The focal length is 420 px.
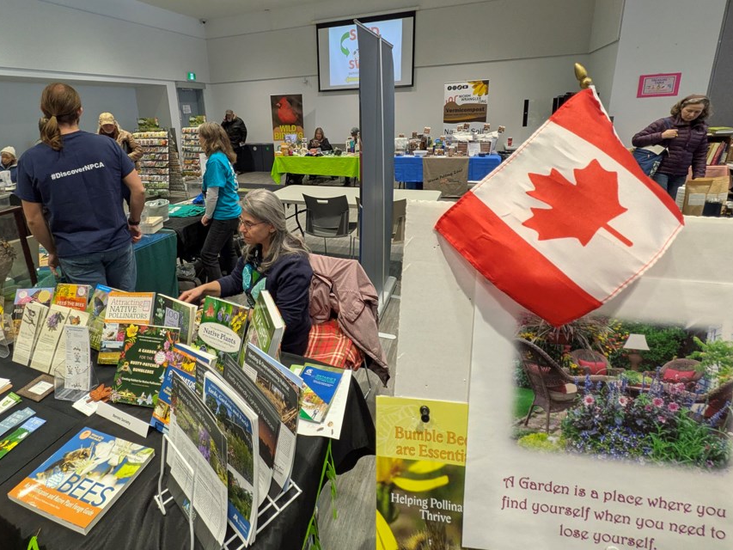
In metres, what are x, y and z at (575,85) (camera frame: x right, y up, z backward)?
(3.95, 3.59, -8.06)

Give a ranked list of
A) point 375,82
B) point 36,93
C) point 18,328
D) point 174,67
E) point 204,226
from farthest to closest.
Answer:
point 174,67 → point 36,93 → point 204,226 → point 375,82 → point 18,328

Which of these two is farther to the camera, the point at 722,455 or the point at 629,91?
the point at 629,91

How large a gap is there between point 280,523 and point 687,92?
7.69m

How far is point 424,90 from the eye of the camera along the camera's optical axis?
9.10 m

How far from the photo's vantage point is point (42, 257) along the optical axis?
258 cm

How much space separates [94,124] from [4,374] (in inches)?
361

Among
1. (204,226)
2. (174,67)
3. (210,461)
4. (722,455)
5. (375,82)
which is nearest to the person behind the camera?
(722,455)

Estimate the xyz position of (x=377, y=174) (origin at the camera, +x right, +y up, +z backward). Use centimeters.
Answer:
(8, 71, -299)

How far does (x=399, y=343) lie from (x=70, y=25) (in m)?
9.56

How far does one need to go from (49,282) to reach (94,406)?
1.30 metres

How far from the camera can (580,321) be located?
64 cm

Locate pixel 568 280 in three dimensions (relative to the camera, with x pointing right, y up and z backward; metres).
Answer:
(0.29, -0.01, -0.60)

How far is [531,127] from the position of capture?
8546 millimetres

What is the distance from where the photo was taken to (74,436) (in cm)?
108

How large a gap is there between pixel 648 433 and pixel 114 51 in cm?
1029

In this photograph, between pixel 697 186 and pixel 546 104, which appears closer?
pixel 697 186

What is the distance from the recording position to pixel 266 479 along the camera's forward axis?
0.84 m

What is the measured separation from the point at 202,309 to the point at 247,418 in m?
0.69

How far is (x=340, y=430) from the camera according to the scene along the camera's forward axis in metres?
1.14

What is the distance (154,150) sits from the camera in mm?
6538

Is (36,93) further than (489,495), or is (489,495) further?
(36,93)

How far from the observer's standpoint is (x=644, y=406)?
64 cm
